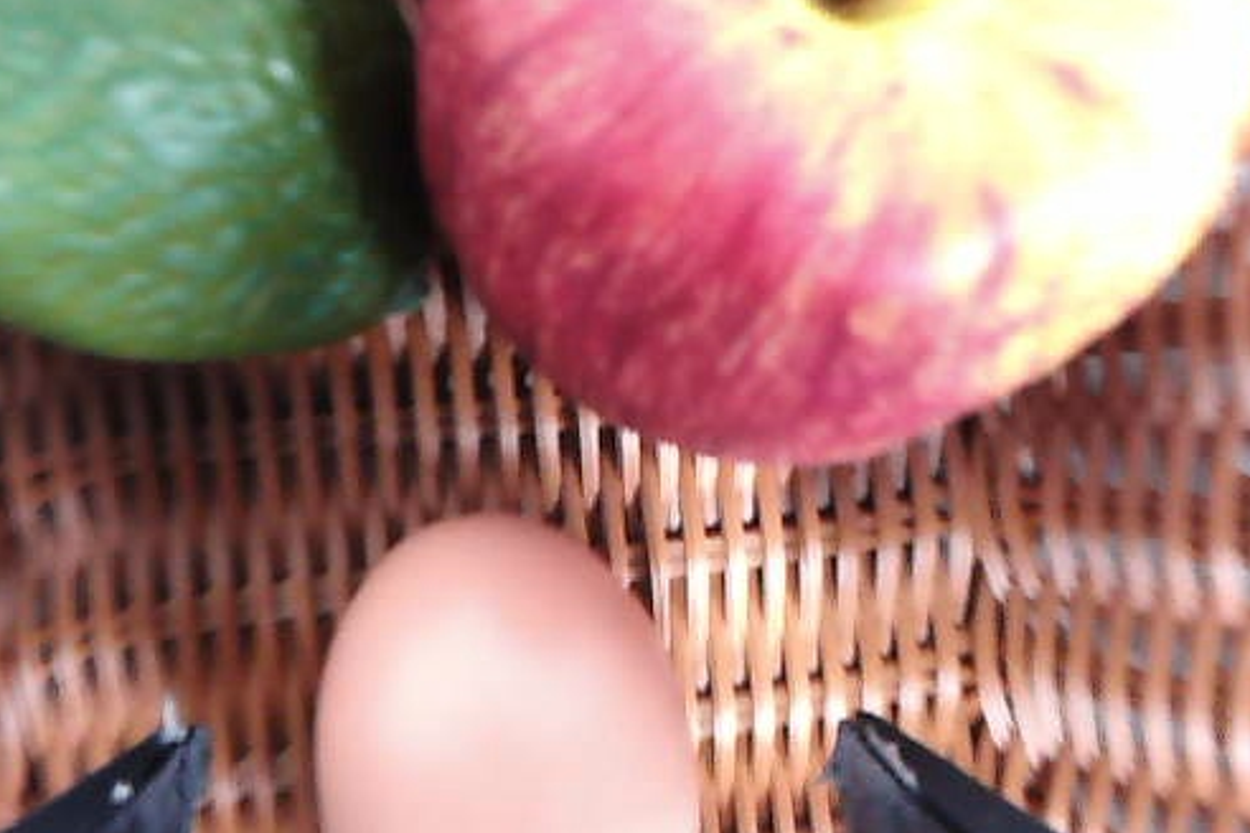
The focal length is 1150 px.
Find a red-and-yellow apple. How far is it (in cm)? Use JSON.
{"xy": [844, 135], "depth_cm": 7.9}
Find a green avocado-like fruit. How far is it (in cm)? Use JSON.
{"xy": [47, 110], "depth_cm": 9.5}
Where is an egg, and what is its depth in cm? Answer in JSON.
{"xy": [506, 778], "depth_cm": 11.7}
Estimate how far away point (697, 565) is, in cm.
15.4
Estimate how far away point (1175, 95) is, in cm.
8.2
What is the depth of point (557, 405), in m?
0.151
